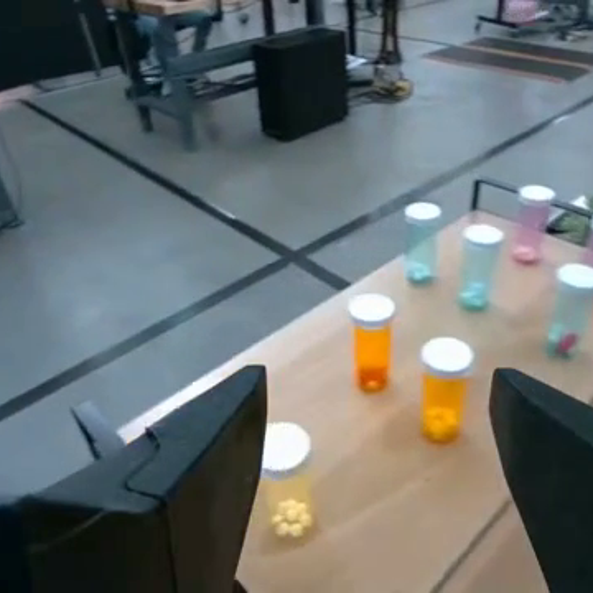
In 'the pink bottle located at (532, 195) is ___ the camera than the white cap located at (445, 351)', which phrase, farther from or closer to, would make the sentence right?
farther from
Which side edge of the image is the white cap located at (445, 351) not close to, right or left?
left
